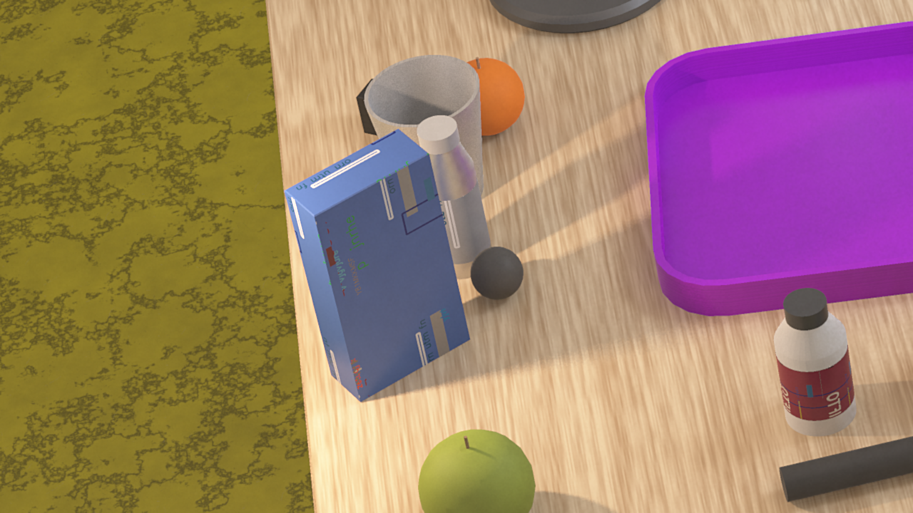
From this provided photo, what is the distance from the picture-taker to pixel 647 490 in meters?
2.675

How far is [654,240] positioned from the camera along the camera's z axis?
111.59 inches

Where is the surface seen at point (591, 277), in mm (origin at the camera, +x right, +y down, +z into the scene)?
(101, 16, 2861)

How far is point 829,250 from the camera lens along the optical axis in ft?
9.298

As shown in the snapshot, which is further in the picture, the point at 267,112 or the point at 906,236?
the point at 267,112

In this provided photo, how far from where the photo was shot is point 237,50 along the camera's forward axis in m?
4.405

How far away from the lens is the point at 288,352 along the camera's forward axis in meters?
3.980

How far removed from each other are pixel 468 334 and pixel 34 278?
1400 millimetres

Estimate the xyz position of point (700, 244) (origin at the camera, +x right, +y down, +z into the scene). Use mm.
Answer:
(183, -9, 2864)

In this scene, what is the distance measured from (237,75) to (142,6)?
0.659ft

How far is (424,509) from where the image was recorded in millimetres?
2643

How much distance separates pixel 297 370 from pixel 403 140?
4.088 feet

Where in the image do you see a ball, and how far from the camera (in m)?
[496,273], 2.832 m

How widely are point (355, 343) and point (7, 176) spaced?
5.238 ft

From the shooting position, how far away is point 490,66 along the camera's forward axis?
298.8 cm

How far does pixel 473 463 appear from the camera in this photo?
2.618 m

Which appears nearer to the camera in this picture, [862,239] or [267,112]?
[862,239]

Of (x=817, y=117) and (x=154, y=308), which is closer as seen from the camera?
(x=817, y=117)
